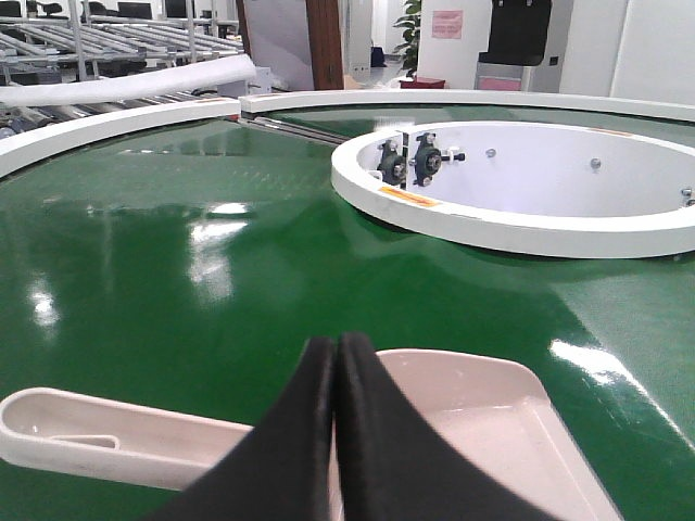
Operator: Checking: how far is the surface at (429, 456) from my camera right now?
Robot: 7.2 cm
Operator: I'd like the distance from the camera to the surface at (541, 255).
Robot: 57.7 cm
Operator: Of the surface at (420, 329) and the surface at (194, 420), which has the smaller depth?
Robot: the surface at (194, 420)
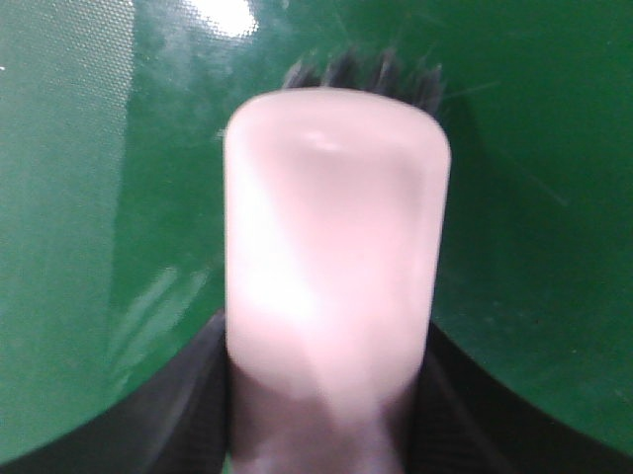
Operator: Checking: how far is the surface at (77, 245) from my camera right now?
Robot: 17.7 cm
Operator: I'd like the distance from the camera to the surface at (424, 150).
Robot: 9.2 cm
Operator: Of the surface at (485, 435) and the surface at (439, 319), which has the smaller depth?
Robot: the surface at (485, 435)
